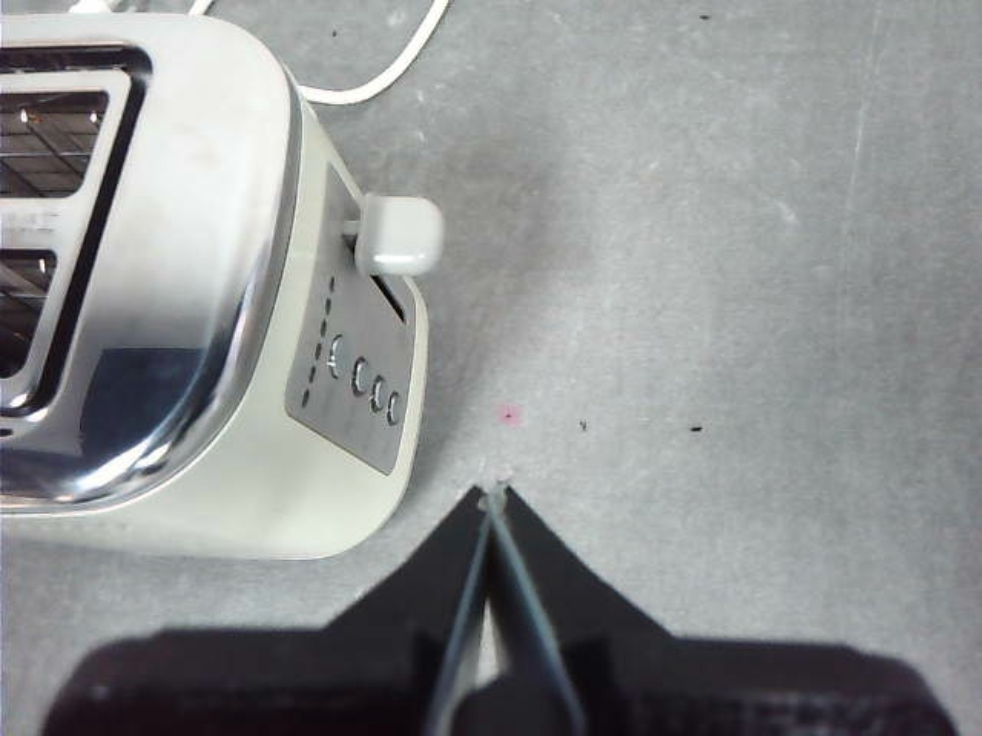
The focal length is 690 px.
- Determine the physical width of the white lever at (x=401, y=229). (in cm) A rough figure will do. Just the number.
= 3
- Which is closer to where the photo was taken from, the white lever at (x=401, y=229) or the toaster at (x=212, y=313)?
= toaster
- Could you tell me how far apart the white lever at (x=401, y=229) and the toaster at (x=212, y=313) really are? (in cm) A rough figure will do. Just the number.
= 7
